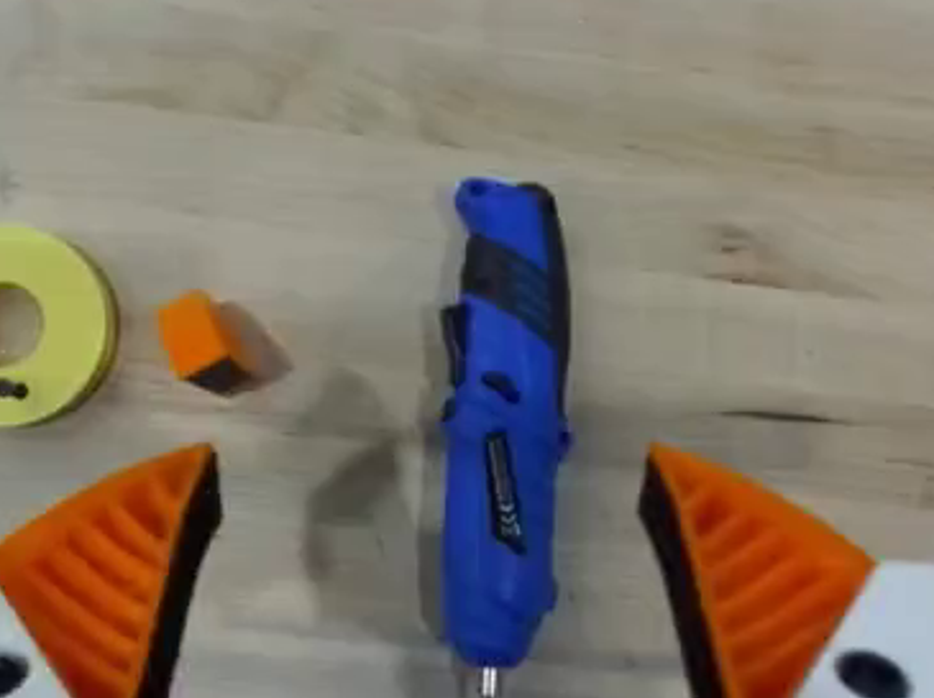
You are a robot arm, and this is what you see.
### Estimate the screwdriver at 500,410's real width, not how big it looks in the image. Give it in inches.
2.1

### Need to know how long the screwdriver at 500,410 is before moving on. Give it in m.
0.202

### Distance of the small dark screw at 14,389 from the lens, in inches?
15.6

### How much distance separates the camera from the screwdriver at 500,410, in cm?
38.4

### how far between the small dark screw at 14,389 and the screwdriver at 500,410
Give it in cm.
20.6

